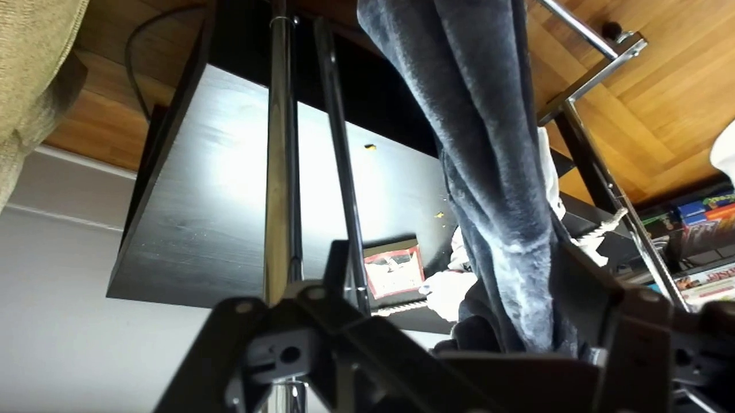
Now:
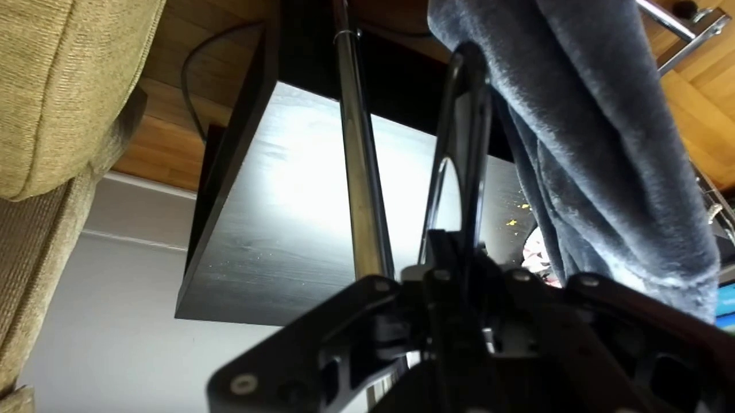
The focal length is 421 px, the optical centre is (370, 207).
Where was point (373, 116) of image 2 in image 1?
[299, 103]
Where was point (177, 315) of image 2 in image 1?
[108, 295]
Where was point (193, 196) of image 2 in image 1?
[133, 176]
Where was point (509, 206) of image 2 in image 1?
[437, 200]
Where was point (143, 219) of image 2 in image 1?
[79, 197]
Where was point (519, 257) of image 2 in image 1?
[448, 249]
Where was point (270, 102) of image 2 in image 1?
[200, 84]
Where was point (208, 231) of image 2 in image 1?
[141, 209]
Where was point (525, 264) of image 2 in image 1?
[452, 254]
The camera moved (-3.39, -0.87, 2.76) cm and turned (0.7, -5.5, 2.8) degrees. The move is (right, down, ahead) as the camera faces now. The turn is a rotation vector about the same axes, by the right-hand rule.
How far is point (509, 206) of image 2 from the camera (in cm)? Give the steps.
In image 1: (437, 200)
Lens distortion: small
Corrected for the turn = (437, 200) rotated by (-0.7, 5.5, -2.8) degrees = (479, 201)
Disparity in x = 479 - 509 = -30 px
Pixels from centre = 479 - 370 = 109 px
Depth = (focal length * move right - pixels from centre * move ahead) / disparity = (421 * (-3.39) - 109 * 2.76) / (-30) = (-1427.19 - 300.84) / (-30) = -1728.03 / (-30) = 57.6 cm
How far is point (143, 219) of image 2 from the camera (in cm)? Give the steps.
In image 1: (79, 197)
Lens distortion: small
Corrected for the turn = (79, 197) rotated by (-0.7, 5.5, -2.8) degrees = (135, 215)
Disparity in x = 135 - 143 = -8 px, too small to triangulate
Depth ≈ 98.6 cm
